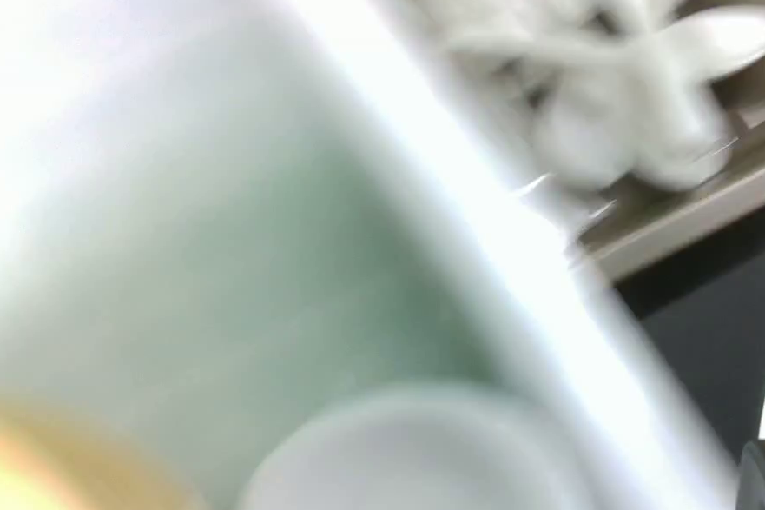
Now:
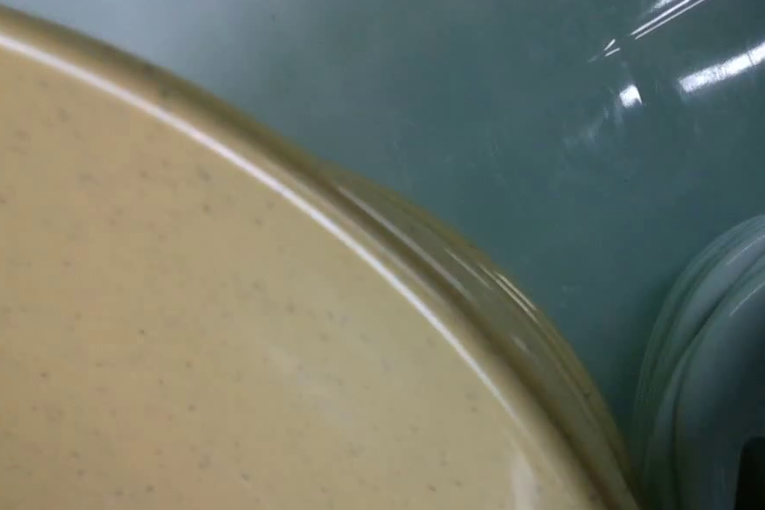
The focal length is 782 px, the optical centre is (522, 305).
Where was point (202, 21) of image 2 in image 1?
[8, 286]
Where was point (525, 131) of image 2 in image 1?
[238, 368]
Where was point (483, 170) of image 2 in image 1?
[206, 394]
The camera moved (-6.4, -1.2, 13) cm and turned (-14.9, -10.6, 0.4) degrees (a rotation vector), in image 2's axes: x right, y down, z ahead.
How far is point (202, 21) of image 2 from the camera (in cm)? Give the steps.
In image 1: (8, 286)
Lens distortion: small
Without the rotation = (8, 286) rotated by (14.9, 10.6, -0.4) degrees = (179, 91)
Disparity in y = 91 − 21 = 70 px
Pixels from centre = 91 − 305 = -214 px
Depth = (focal length × move down − pixels from centre × move ahead) / disparity = (782 × (-1.2) − (-214) × 13) / 70 = (-938.4 − (-2782)) / 70 = 1843.6 / 70 = 26.3 cm
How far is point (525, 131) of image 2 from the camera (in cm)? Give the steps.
In image 1: (238, 368)
Lens distortion: small
Without the rotation = (238, 368) rotated by (14.9, 10.6, -0.4) degrees = (391, 166)
Disparity in x = 391 − 525 = -134 px
Pixels from centre = 391 − 522 = -131 px
Depth = (focal length × move right − pixels from centre × move ahead) / disparity = (782 × (-6.4) − (-131) × 13) / (-134) = (-5004.8 − (-1703)) / (-134) = -3301.8 / (-134) = 24.6 cm
